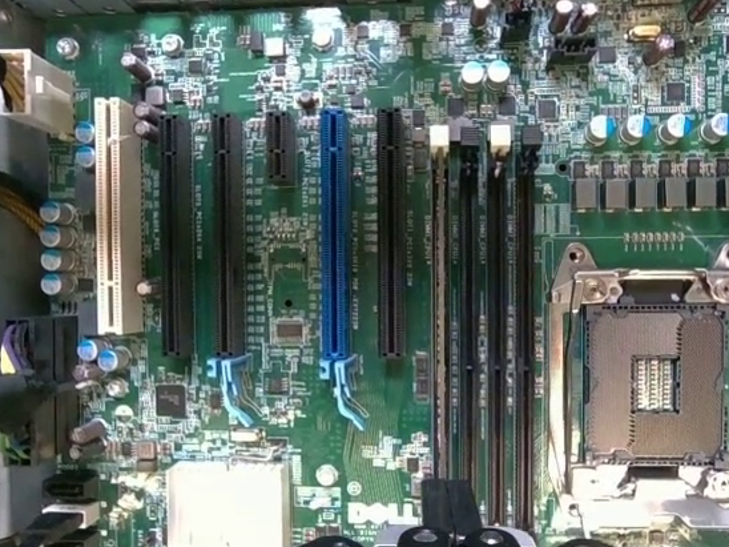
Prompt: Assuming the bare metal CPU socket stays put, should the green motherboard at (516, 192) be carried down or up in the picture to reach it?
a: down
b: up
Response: a

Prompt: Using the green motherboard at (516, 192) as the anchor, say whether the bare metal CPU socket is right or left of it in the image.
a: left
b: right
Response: b

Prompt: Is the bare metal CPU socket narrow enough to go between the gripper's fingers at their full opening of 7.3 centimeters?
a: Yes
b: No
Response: a

